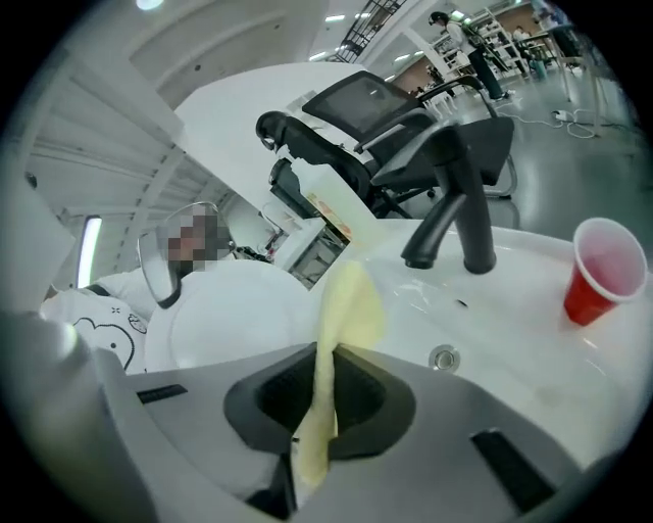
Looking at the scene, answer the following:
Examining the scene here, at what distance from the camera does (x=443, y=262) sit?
210mm

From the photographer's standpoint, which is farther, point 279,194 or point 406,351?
point 279,194

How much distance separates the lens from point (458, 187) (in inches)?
3.90

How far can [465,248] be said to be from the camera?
5.62 inches

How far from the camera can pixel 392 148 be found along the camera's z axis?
53.8 centimetres

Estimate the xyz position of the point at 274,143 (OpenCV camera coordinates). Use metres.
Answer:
(-0.303, -0.728, 0.740)

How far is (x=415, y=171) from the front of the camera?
0.494 m

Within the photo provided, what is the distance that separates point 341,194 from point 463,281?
0.272 meters

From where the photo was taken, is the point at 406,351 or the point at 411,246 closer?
the point at 411,246

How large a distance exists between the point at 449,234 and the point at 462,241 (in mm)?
98

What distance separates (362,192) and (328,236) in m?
0.356

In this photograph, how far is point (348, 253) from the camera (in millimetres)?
453

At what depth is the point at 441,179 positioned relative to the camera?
10.8 cm

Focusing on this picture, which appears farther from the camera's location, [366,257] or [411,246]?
[366,257]

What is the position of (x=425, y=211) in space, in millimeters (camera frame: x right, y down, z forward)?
(796, -440, 1068)

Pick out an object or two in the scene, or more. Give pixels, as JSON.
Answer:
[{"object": "drain", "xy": [443, 358]}, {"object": "cloth", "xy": [345, 317]}, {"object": "plate", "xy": [230, 317]}]

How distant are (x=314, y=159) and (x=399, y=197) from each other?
70.6cm

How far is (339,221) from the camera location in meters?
0.341
